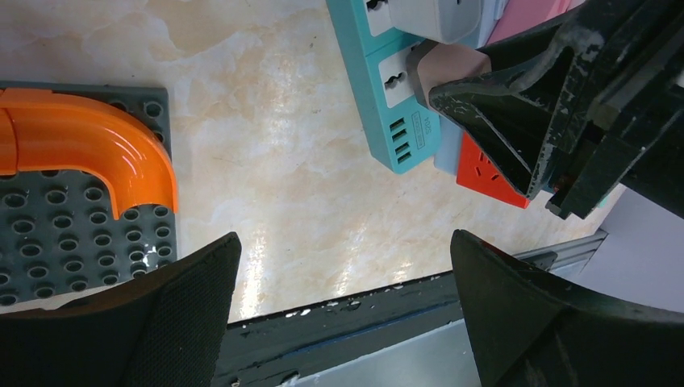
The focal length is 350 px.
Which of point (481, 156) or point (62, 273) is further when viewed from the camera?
point (481, 156)

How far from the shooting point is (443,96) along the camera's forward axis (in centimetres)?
19.0

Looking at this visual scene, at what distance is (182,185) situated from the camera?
0.734 feet

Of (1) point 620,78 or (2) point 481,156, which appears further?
(2) point 481,156

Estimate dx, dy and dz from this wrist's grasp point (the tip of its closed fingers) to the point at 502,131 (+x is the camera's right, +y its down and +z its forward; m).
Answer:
(0.072, -0.049, 0.014)

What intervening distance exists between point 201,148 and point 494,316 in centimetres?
18.8

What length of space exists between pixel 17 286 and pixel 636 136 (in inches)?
11.43

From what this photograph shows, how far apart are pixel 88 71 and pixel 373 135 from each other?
17.6cm

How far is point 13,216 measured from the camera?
176 millimetres

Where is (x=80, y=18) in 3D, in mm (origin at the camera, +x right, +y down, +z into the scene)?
(-123, -80, 158)

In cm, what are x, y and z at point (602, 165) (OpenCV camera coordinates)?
(8.2, -0.9, 11.1)

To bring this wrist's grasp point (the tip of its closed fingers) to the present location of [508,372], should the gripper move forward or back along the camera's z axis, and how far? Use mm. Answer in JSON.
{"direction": "back", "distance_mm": 51}

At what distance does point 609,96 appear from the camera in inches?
3.47

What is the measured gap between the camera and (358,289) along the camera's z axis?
0.387 meters

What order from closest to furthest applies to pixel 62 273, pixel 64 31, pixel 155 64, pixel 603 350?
pixel 603 350, pixel 64 31, pixel 155 64, pixel 62 273

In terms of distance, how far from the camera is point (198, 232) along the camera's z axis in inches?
9.76

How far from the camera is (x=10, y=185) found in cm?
16.8

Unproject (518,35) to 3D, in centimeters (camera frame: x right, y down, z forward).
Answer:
(8.1, -7.5, 16.5)

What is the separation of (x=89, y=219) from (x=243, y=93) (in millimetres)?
113

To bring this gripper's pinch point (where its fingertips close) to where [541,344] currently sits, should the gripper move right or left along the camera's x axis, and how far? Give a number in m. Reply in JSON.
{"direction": "right", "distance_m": 0.046}

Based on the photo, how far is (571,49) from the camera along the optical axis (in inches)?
3.72

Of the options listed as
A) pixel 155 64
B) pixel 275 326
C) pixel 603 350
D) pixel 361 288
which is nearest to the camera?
pixel 603 350

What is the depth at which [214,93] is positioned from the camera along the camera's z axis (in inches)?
8.05

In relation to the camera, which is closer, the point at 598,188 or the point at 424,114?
the point at 598,188

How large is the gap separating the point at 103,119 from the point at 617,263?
92.5 cm

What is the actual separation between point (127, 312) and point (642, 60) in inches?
5.30

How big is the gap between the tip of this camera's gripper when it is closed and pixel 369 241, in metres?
0.206
